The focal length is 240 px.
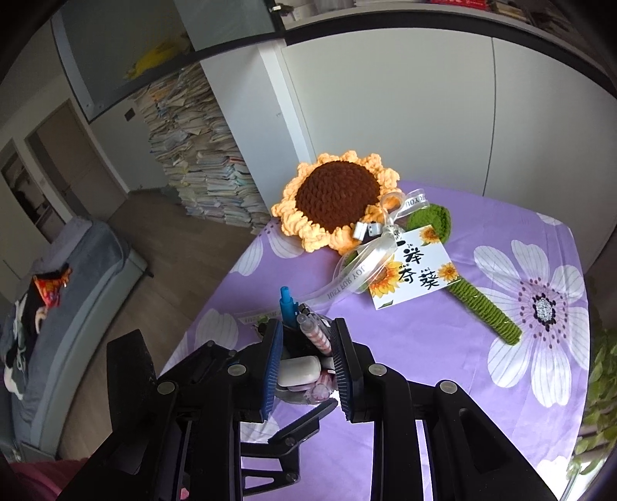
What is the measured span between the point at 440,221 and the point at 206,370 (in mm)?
353

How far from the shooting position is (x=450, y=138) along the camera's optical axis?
44.2 centimetres

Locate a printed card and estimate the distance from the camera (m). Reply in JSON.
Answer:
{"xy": [412, 269], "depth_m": 0.261}

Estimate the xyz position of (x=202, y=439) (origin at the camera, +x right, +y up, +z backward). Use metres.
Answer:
(-0.026, -0.044, -0.044)

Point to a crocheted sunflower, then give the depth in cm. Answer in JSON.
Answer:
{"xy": [335, 196], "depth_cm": 31.8}

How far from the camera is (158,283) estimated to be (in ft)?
4.12

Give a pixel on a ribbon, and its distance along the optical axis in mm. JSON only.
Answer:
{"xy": [360, 269], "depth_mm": 259}

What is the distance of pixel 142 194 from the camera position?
97.58 inches

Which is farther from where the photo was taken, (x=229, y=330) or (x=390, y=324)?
(x=229, y=330)

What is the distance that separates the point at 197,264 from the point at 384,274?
121.3 cm

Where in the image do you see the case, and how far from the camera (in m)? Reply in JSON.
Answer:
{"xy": [299, 369], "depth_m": 0.118}

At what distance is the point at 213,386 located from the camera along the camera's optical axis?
0.07 meters

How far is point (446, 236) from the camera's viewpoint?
29.7 centimetres

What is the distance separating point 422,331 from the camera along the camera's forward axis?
0.790ft

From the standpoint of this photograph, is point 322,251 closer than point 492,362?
No

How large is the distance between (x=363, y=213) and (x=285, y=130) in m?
0.43

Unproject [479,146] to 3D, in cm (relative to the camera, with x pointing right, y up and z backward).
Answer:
(42.0, 28.5, -40.9)

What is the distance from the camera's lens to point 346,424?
7.90 inches

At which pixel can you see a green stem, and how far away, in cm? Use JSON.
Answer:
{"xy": [486, 304], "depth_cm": 21.1}

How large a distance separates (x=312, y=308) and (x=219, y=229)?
1.26 metres

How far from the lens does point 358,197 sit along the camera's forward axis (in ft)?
1.04

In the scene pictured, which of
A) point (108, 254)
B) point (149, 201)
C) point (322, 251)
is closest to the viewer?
point (322, 251)
